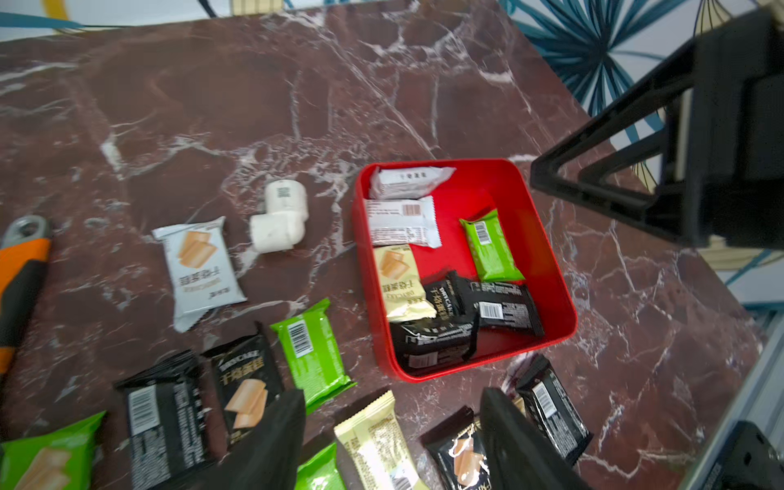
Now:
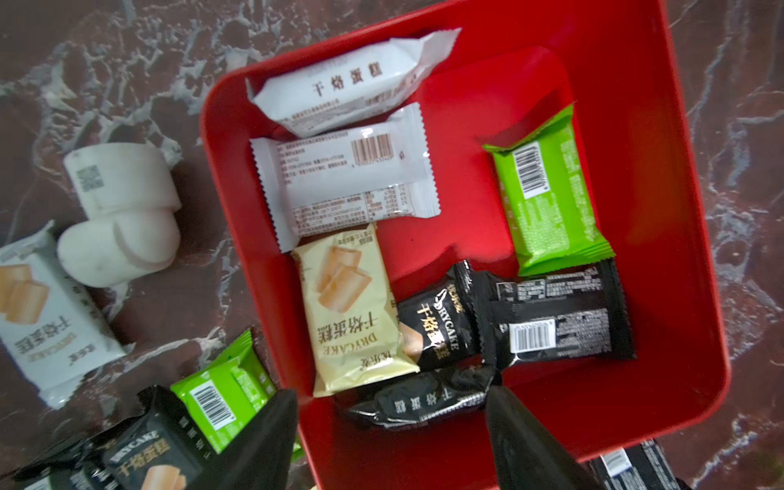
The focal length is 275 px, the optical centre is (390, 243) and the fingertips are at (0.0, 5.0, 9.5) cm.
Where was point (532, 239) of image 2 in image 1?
[486, 263]
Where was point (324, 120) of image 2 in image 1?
[395, 191]
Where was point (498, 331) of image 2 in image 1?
[473, 306]
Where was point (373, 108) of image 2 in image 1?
[414, 192]
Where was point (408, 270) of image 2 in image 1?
[425, 271]
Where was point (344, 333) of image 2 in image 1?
[397, 288]
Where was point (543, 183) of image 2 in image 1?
[488, 239]
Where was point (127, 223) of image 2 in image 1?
[292, 217]
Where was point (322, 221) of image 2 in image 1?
[385, 237]
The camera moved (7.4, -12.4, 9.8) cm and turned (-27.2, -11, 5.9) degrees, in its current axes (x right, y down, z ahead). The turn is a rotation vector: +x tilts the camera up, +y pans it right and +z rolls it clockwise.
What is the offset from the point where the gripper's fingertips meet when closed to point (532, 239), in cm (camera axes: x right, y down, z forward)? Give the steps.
In image 1: (486, 263)
Lens distortion: small
Without the rotation = (486, 263) rotated by (27.2, 11, -5.9) degrees = (559, 105)
Parallax in y = 105 − 239 = -134 px
Pixels from centre = 105 − 243 = -138 px
Depth = (focal length × move down − pixels from centre × move ahead) / parallax = (275 × (-12.4) − (-138) × 9.8) / (-134) = (-3410 − (-1352.4)) / (-134) = -2057.6 / (-134) = 15.4 cm
Right of the camera = (x − centre x) × depth / focal length = (532 − 390) × 15.4 / 275 = 8.0 cm
Down from the camera = (y − centre y) × depth / focal length = (239 − 243) × 15.4 / 275 = -0.2 cm
From the fingertips = (right, down, depth) − fingertips = (8.0, -0.2, 15.4) − (0.0, 5.0, 9.5) = (8.0, -5.2, 5.9) cm
Between the fingers? no
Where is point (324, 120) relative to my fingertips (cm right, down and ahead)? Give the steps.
In image 1: (395, 191)
Lens distortion: small
Without the rotation = (395, 191) rotated by (27.2, 11, -5.9) degrees = (443, 22)
Parallax in x = 443 − 324 = 119 px
Pixels from centre = 443 − 390 = 53 px
Depth = (focal length × move right − pixels from centre × move ahead) / parallax = (275 × 7.4 − 53 × 9.8) / 119 = (2035 − 519.4) / 119 = 1515.6 / 119 = 12.7 cm
Right of the camera ≈ -3.1 cm
Down from the camera ≈ -5.4 cm
From the fingertips = (right, down, depth) − fingertips = (-3.1, -5.4, 12.7) − (0.0, 5.0, 9.5) = (-3.1, -10.4, 3.2) cm
Between the fingers? no
